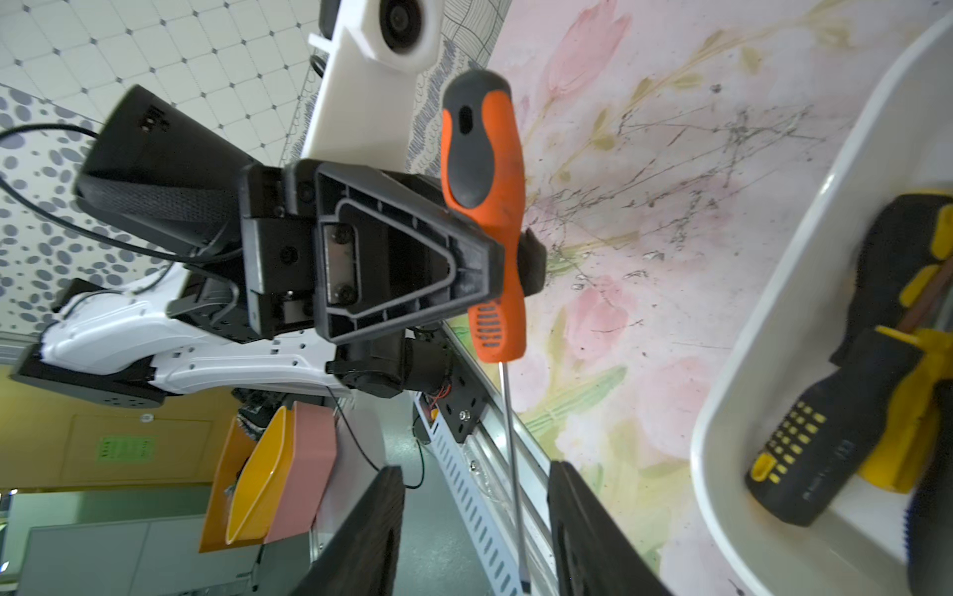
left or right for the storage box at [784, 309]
Going by the photo, right.
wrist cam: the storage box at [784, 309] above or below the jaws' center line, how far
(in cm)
Nudge it 1.0 cm up.
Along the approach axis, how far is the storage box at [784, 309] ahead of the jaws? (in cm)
It's 7.6 cm.
